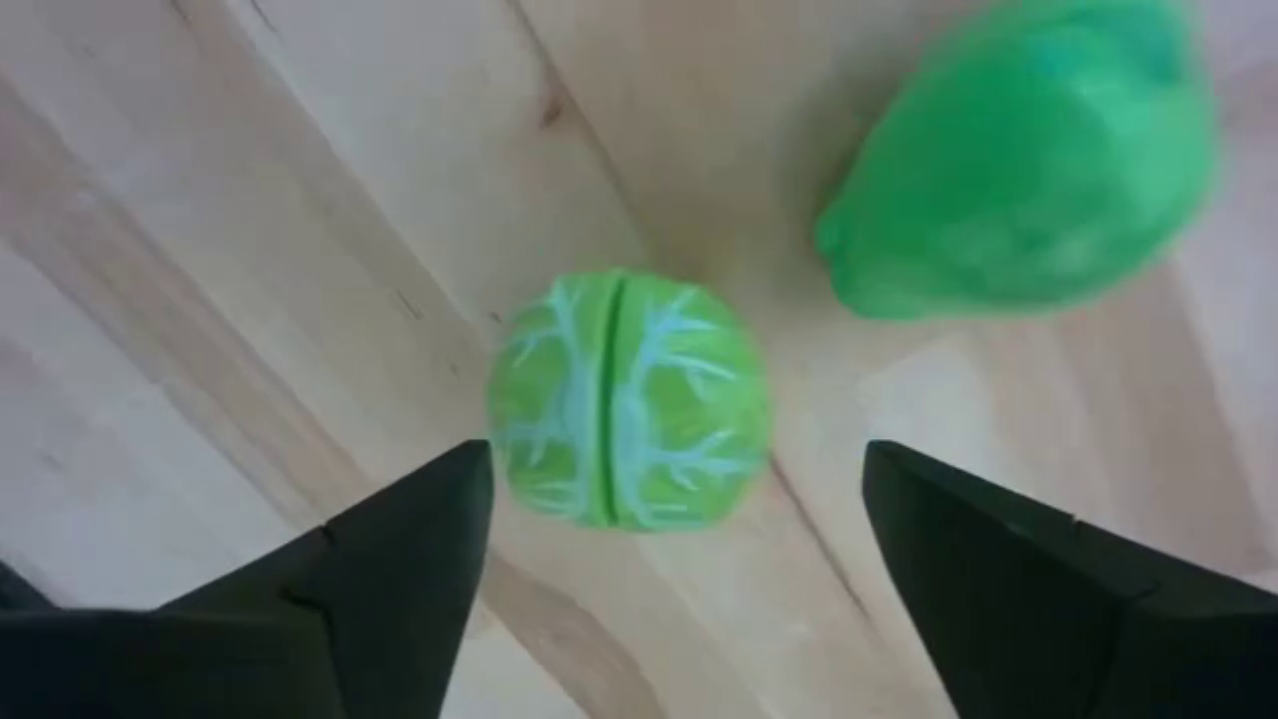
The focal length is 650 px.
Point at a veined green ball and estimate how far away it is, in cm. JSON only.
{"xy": [630, 400], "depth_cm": 10.1}
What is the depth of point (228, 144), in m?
0.13
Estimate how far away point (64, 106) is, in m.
0.12
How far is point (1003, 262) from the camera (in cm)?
9.4
